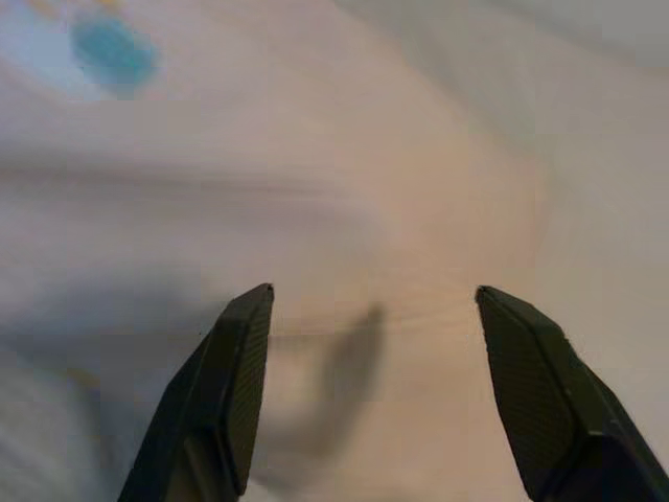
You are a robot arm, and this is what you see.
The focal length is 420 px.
When the point at (615, 435) and the point at (249, 299) are compared by distance to the camera, the closer is the point at (615, 435).
Along the camera's viewing axis, the point at (144, 481) is 6.2 centimetres out.
The point at (617, 434) sits 6.7 centimetres from the camera.
The straight-line distance between the point at (324, 356) and the point at (617, 434) is 9.2 centimetres.
Looking through the camera, the point at (324, 356) is about 14.5 centimetres away.
Between the point at (344, 443) and the point at (144, 481), the distance is 8.7 centimetres.
The depth of the point at (344, 443) is 13.8 centimetres.
